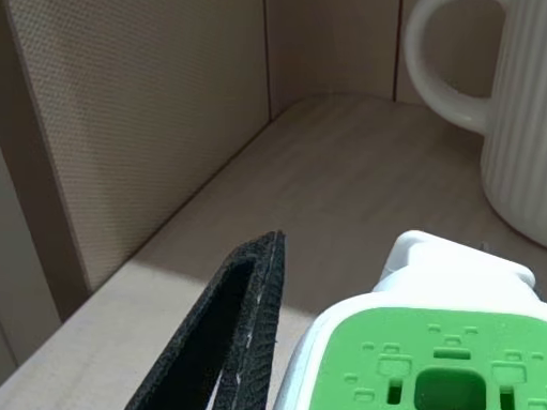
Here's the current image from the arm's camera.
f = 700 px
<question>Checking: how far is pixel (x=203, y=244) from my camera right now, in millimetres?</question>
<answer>251</answer>
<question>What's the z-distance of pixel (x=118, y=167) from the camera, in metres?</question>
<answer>0.23</answer>
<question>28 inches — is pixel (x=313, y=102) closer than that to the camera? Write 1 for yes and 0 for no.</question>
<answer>1</answer>
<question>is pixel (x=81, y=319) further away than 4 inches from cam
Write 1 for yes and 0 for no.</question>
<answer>1</answer>
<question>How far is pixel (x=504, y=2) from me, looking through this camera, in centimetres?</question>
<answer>23</answer>
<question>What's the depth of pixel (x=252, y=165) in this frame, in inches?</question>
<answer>12</answer>
